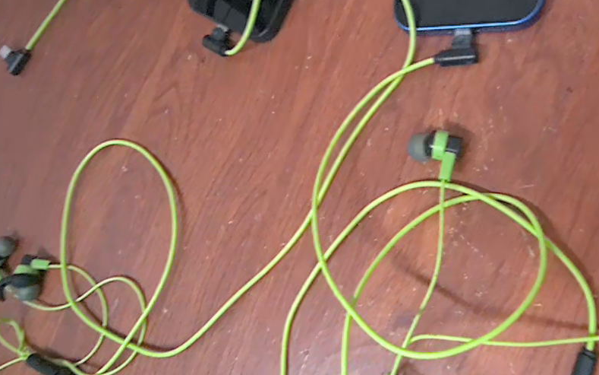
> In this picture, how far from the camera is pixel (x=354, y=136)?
about 24.3 centimetres
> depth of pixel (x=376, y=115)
about 23.8 centimetres
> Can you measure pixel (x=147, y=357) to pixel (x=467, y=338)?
about 17.9 centimetres
